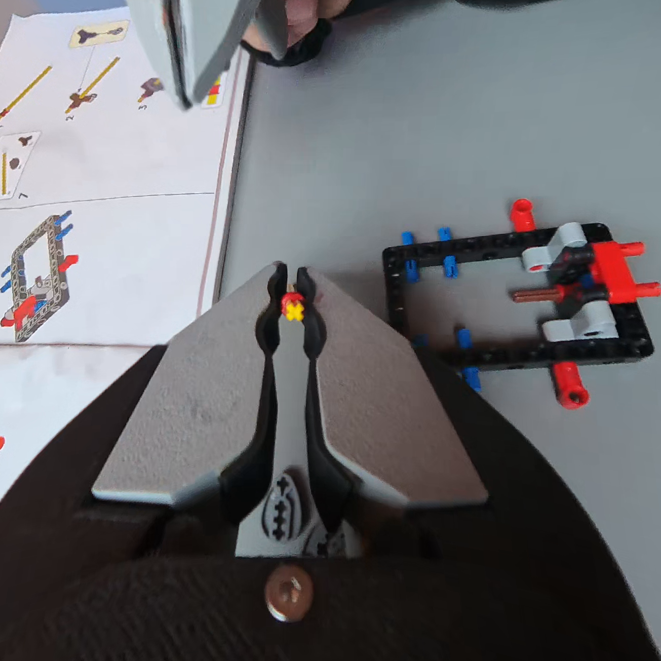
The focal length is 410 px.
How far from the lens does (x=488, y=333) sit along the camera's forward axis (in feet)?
0.564

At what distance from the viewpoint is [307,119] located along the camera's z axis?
221 millimetres

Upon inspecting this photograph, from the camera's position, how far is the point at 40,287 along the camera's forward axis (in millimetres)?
193

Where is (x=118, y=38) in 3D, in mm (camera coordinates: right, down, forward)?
(-151, -206, 261)

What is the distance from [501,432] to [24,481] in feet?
0.271

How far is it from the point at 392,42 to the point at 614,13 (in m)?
0.117

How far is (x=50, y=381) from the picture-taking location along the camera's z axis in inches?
6.70

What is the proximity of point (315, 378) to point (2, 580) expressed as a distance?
0.195 ft

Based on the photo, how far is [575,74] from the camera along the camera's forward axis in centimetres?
21.4

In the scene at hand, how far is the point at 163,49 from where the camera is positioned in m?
0.100

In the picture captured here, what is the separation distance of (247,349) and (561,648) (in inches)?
2.73

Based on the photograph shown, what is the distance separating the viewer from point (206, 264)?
0.190 m

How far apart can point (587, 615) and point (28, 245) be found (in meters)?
0.259

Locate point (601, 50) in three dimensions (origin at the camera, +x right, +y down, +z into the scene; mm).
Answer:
(138, -146, 218)

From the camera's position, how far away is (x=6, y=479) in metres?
0.161

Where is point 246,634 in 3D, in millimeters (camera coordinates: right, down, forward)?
(-10, 34, 48)

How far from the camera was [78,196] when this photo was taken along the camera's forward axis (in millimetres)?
212
